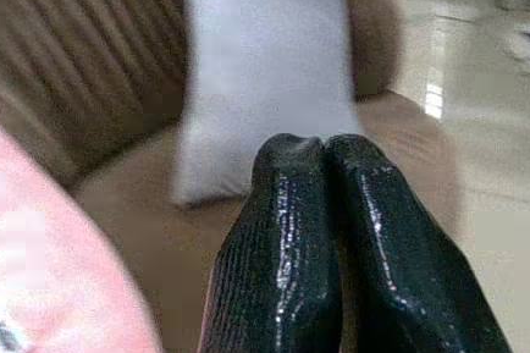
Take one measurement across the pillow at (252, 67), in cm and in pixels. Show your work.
True span ≈ 23.1 cm
Edges: (191, 71), (350, 62)
Apparent span = √((350 − 191)² + (71 − 62)²) = 159 px
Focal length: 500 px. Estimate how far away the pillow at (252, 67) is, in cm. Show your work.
Depth = focal length × true span / apparent span = 500 × 23.1 / 159 = 72.6 cm
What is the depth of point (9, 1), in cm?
74.1
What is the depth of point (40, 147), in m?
0.737
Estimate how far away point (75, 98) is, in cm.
77.8
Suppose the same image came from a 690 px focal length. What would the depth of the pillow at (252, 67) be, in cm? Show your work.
Depth = focal length × true span / apparent span = 690 × 23.1 / 159 = 100.2 cm
